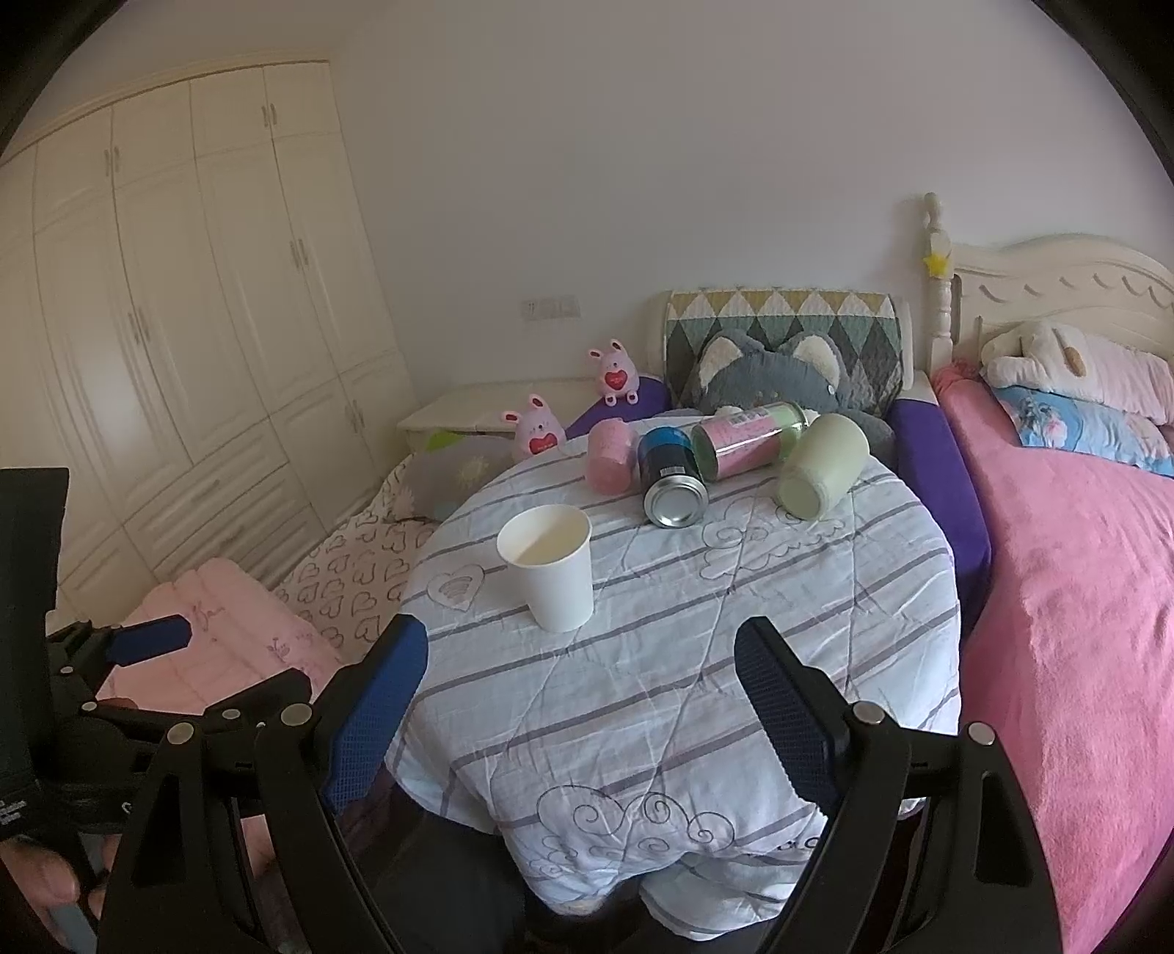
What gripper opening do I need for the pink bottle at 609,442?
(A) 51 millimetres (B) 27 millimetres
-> (A)
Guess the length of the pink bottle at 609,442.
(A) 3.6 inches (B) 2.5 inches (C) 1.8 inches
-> (A)
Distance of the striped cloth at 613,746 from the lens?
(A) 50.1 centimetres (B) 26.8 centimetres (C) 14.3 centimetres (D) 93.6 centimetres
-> (B)
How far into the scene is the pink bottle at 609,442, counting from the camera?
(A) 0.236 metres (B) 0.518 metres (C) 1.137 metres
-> (B)
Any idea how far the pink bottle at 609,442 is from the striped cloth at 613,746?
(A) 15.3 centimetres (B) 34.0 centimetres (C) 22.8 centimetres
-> (B)
